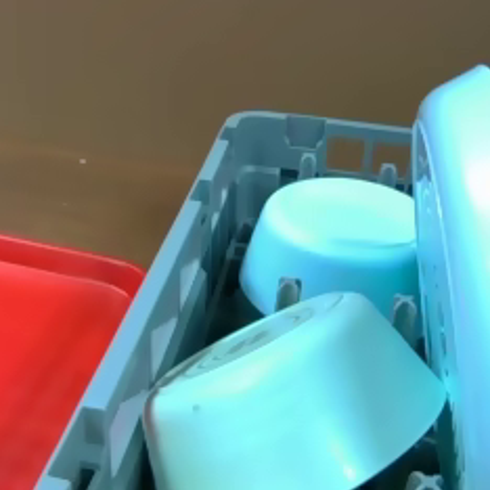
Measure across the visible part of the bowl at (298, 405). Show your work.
True span ≈ 9.7 cm
Edge pixels: (156, 479), (411, 352)
Apparent span = √((411 - 156)² + (479 - 352)²) = 285 px
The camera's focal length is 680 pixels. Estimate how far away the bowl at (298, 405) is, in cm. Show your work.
Distance from the camera = focal length × true span / apparent span = 680 × 9.7 / 285 = 23.1 cm
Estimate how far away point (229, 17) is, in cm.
59.2
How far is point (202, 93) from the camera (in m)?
0.62
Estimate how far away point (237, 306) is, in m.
0.41
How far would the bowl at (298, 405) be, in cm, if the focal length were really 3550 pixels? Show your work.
Distance from the camera = focal length × true span / apparent span = 3550 × 9.7 / 285 = 120.8 cm
